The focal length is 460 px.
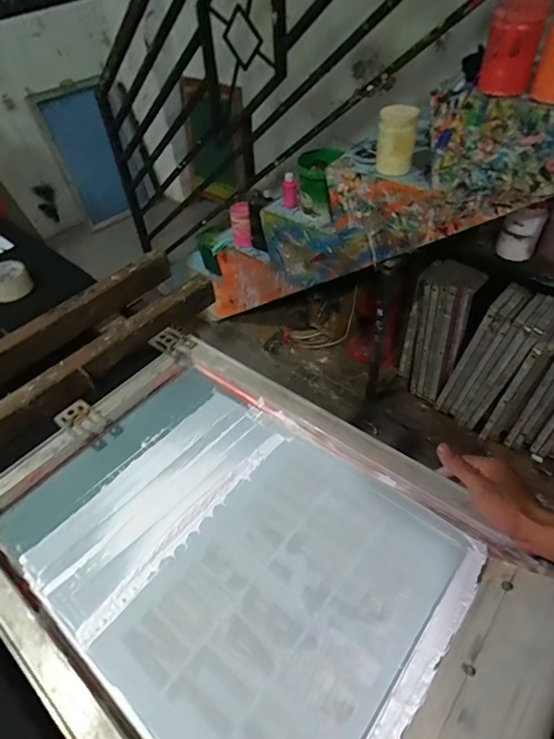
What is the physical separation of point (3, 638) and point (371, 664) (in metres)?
0.399

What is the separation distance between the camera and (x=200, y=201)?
2.420m

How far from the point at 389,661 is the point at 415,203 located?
993mm

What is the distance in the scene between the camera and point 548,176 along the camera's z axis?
89.5 cm

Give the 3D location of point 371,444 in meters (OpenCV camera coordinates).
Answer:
(0.131, 0.104, 0.632)

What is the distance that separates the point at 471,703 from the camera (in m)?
0.418

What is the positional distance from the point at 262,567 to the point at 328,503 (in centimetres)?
11.5

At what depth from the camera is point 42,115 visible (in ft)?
7.829

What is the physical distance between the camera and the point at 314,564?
549mm

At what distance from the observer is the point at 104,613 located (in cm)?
53.2

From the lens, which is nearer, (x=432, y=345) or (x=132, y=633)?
(x=132, y=633)

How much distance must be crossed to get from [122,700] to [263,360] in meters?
1.697

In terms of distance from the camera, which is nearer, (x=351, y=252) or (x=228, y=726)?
(x=228, y=726)

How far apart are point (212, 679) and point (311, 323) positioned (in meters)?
1.581

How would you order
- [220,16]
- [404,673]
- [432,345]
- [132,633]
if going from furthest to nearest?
[432,345] > [220,16] > [132,633] > [404,673]

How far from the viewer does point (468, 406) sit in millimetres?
1570

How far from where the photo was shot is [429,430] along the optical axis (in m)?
1.714

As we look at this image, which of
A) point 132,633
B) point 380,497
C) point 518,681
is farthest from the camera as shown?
point 380,497

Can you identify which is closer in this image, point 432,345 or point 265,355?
point 432,345

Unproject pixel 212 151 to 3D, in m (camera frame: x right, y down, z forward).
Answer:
(-0.248, -0.835, 1.749)

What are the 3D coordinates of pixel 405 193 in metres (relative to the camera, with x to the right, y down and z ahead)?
(0.319, -0.436, 1.130)

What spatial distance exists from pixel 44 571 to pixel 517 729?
53.2cm

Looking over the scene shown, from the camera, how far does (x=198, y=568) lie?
0.556m
